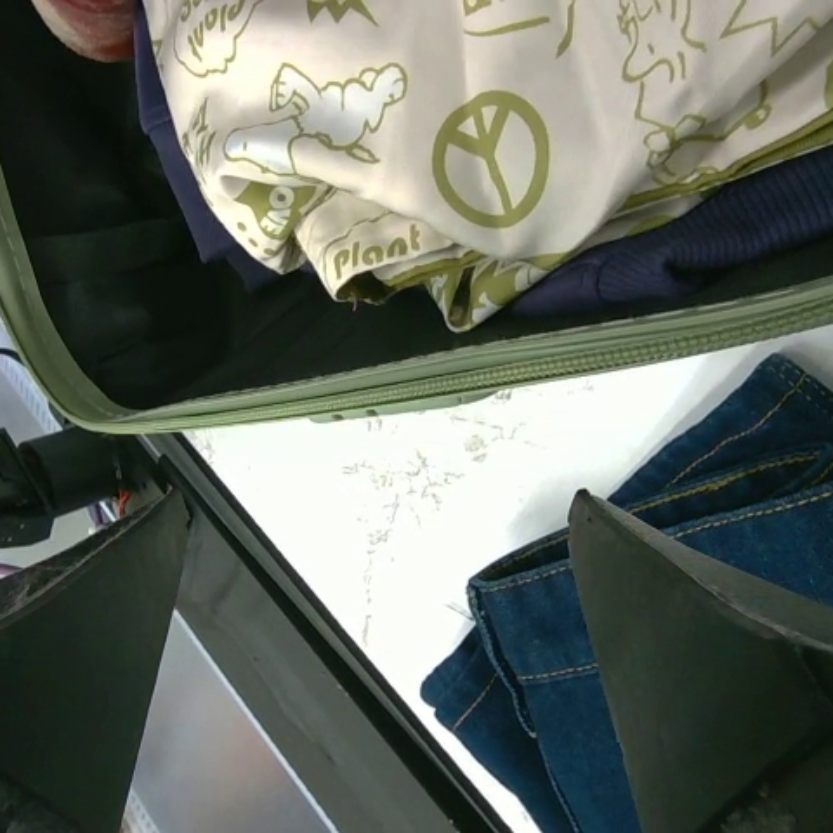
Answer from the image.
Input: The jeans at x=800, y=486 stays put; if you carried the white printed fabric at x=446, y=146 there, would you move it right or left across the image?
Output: right
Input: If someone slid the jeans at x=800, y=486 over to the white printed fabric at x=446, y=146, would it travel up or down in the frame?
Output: up
